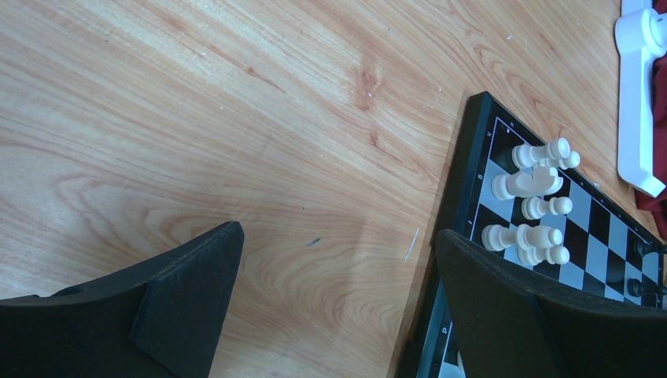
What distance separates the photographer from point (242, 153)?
159 mm

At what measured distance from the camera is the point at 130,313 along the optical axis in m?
0.072

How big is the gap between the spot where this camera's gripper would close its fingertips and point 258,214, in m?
0.039

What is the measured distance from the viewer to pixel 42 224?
0.395 ft

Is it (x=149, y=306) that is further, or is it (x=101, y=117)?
(x=101, y=117)

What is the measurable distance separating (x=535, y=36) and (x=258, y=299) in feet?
1.033

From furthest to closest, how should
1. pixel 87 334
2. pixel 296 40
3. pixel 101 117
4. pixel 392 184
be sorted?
pixel 392 184 > pixel 296 40 > pixel 101 117 > pixel 87 334

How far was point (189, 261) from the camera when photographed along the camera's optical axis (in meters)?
0.099

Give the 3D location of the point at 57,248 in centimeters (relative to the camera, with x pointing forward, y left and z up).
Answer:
(12.2, 10.2, -2.0)

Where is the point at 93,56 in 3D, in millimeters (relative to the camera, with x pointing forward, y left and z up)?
(134, 98, 54)

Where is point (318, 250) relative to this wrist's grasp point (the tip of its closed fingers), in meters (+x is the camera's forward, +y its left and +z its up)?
(0.023, 0.010, -0.011)

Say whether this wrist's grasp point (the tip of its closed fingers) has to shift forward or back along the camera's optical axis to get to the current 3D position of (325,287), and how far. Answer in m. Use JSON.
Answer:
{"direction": "forward", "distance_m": 0.022}

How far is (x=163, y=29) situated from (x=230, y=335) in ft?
0.450

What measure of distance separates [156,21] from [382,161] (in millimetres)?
130

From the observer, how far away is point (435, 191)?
8.52 inches

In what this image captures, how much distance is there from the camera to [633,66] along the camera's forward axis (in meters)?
0.360

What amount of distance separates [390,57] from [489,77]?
0.313 feet

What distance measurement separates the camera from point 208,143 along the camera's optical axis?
0.152 meters

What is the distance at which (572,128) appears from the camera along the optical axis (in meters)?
0.310

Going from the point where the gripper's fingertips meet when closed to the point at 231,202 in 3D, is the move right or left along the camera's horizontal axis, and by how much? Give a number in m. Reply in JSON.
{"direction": "left", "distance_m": 0.048}

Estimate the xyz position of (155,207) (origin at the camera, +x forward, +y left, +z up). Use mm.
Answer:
(139, 76, -6)

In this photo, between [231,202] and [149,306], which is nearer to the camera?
[149,306]

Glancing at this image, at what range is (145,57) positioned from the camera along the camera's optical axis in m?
0.143

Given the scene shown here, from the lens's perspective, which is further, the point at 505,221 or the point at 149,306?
the point at 505,221

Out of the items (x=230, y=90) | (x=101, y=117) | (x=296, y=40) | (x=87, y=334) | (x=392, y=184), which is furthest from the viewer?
(x=392, y=184)

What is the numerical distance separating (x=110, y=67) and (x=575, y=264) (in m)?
0.314

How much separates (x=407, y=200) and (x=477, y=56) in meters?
0.133
